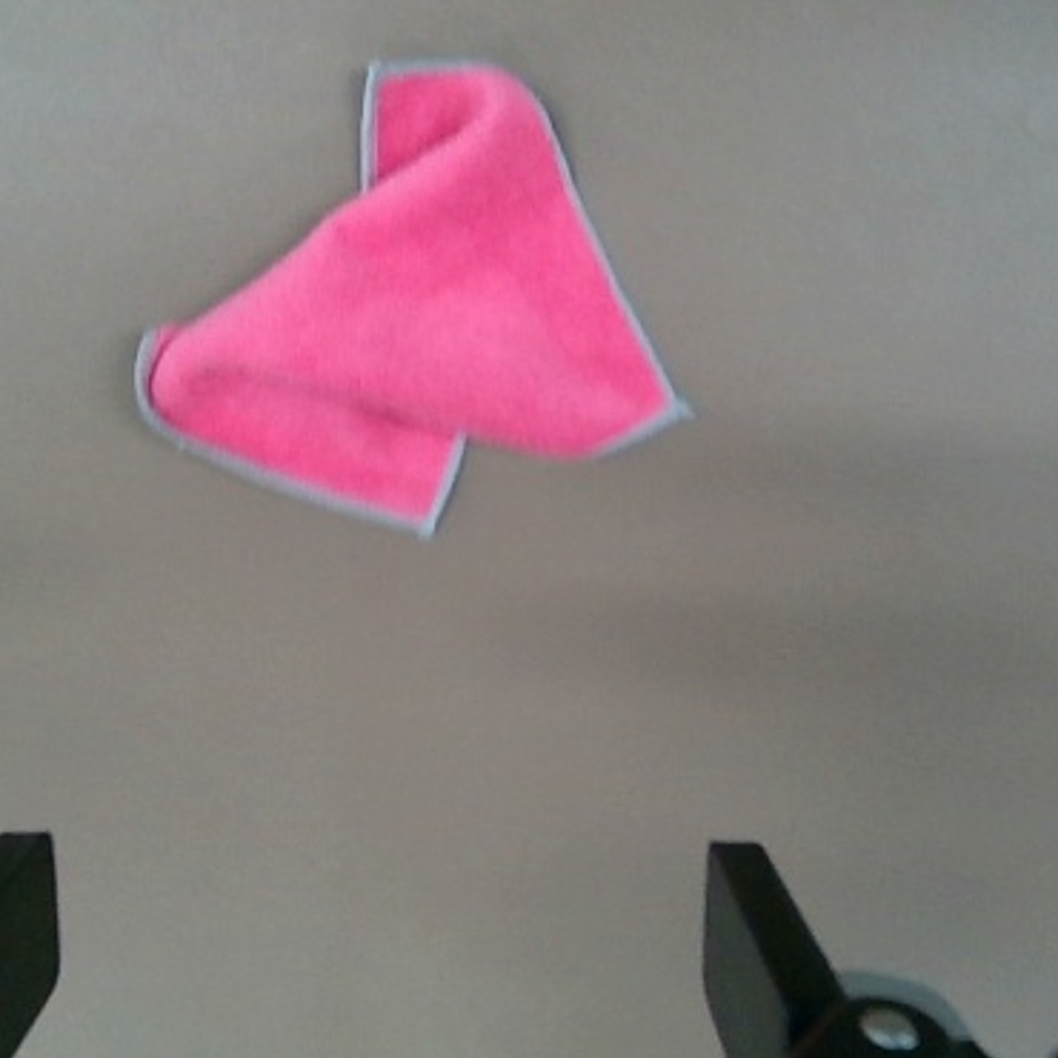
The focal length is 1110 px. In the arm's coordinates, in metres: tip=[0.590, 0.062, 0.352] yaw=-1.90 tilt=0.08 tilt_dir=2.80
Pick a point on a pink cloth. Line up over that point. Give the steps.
Pink cloth: at (447, 313)
Going straight down, the gripper lands at: (433, 436)
Gap right in the picture ≈ 0.007 m
Gap up in the picture ≈ 0.056 m
Picture right, in the arm's axes = (cos(yaw), sin(yaw)) = (cos(-1.90), sin(-1.90)) = (-0.323, -0.946)
Picture up, in the arm's axes = (-sin(yaw), cos(yaw)) = (0.946, -0.323)
Move = gap right × picture right + gap up × picture up = 0.007 × (-0.323, -0.946) + 0.056 × (0.946, -0.323) = (0.051, -0.025) m
Target = tip + move = (0.590, 0.062) + (0.051, -0.025) = (0.641, 0.037) m
Distance to move = √(0.051² + (-0.025)²) = 0.057 m
Already lined up (within 0.02 m)? 0.057 ≥ 0.02, so no
